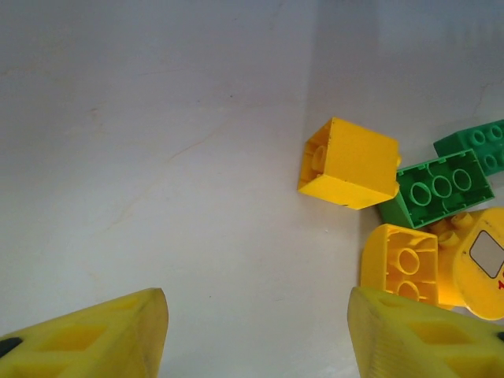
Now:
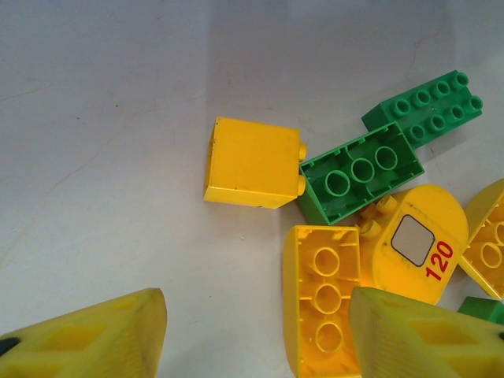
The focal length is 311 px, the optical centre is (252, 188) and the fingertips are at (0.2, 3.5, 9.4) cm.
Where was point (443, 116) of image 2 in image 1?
out of view
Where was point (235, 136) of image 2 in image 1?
[346, 136]
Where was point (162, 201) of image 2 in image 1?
[262, 186]
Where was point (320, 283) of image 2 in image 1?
[401, 280]
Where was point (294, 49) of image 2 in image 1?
[381, 74]
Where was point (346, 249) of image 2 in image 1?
[422, 254]
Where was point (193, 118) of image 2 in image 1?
[293, 118]
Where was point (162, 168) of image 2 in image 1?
[264, 156]
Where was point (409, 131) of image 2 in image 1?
[483, 160]
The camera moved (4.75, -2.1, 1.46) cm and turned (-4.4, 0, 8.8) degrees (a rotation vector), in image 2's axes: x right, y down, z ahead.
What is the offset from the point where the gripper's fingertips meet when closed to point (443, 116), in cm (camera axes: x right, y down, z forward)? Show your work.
Same point in image 1: out of view, so can't triangulate
Depth ≈ 17.6 cm
Right of the camera ≈ 11.0 cm
Down from the camera ≈ -4.2 cm
From the fingertips = (right, down, depth) - fingertips = (11.0, -4.2, 17.6) - (0.2, 3.5, 9.4) = (10.8, -7.7, 8.2) cm
Between the fingers? no
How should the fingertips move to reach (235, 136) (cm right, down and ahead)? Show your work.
Same point in image 1: (346, 136)
Lens distortion: small
Without the rotation = (346, 136) rotated by (4.4, 0, -8.8) degrees = (337, 97)
Shift in x = 337 - 235 = 102 px
Pixels from centre = 337 - 252 = 85 px
Depth = (focal length × move right - pixels from centre × move ahead) / shift = (311 × 4.75 - 85 × 1.46) / 102 = (1477.25 - 124.1) / 102 = 1353.15 / 102 = 13.3 cm
Right of the camera = (x - centre x) × depth / focal length = (235 - 252) × 13.3 / 311 = -0.7 cm
Down from the camera = (y - centre y) × depth / focal length = (136 - 188) × 13.3 / 311 = -2.2 cm
From the fingertips = (right, down, depth) - fingertips = (-0.7, -2.2, 13.3) - (0.2, 3.5, 9.4) = (-0.9, -5.7, 3.9) cm
Between the fingers? no
